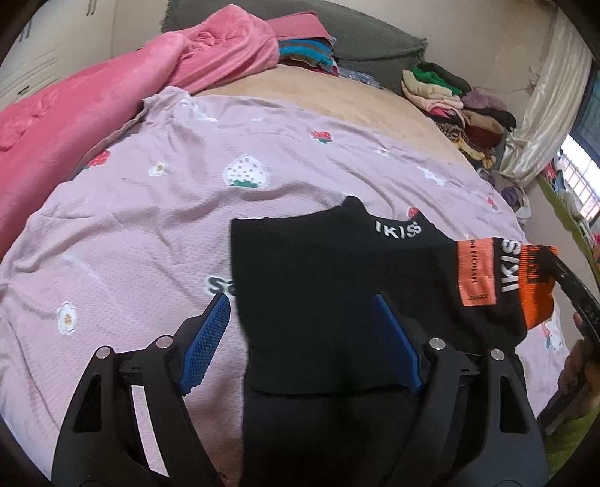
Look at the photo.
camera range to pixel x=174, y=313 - 174 millimetres
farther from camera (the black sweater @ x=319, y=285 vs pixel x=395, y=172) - pixel x=395, y=172
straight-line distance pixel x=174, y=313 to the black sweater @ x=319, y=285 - 136 millimetres
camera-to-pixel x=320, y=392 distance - 150 millimetres
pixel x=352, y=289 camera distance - 219 millimetres
